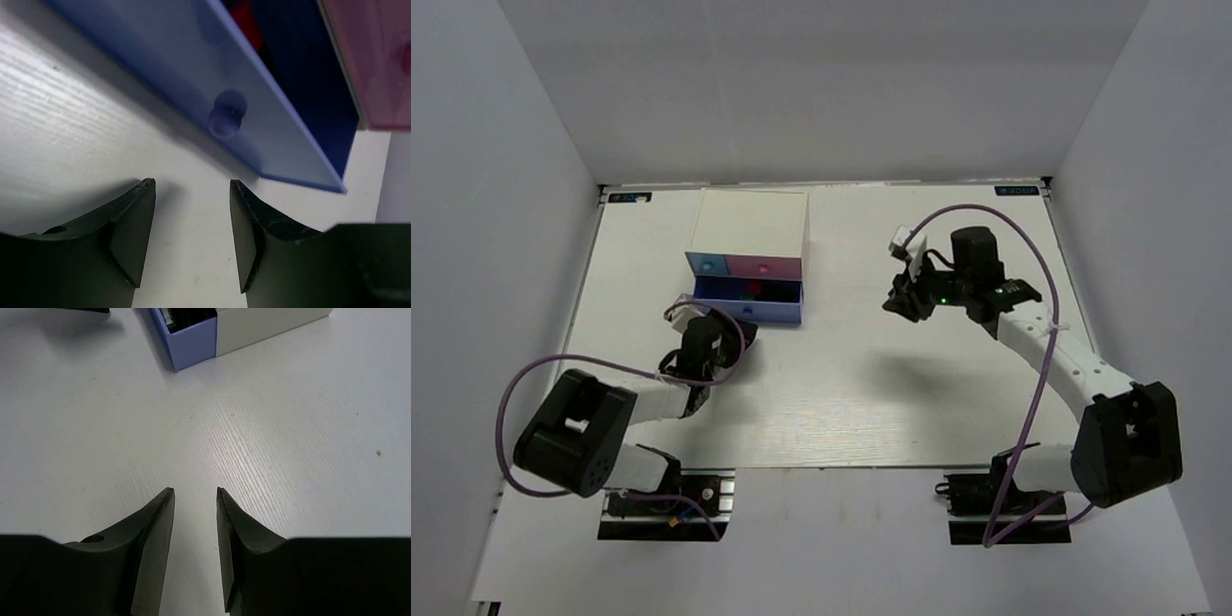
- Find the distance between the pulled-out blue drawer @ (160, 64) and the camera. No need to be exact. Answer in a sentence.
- Relative to the camera, the pulled-out blue drawer @ (160, 64) sits at a depth of 13 cm.
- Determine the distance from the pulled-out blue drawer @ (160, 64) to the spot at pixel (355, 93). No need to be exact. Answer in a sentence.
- The real-world distance between the pulled-out blue drawer @ (160, 64) and the spot at pixel (355, 93) is approximately 13 cm.
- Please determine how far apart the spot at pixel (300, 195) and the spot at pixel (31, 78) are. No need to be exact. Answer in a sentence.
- The estimated distance from the spot at pixel (31, 78) to the spot at pixel (300, 195) is 30 cm.
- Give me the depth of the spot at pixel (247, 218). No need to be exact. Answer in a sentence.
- The range from the camera to the spot at pixel (247, 218) is 9 cm.
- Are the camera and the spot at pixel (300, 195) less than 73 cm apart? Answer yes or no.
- Yes
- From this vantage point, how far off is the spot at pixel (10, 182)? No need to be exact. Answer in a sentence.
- The distance between the camera and the spot at pixel (10, 182) comes out to 11 cm.
